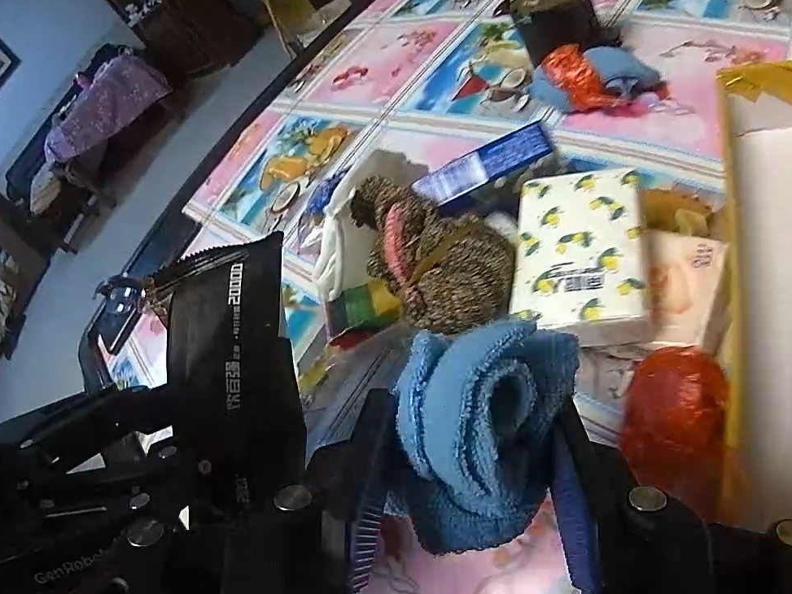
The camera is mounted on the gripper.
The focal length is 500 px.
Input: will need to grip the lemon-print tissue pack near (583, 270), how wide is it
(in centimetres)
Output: 5.1 cm
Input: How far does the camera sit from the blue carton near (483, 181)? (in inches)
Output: 9.0 in
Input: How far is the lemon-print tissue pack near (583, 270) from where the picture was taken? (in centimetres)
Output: 18.4 cm
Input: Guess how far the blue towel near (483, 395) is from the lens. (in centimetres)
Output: 9.9 cm
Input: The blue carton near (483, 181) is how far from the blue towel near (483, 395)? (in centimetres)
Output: 14.8 cm
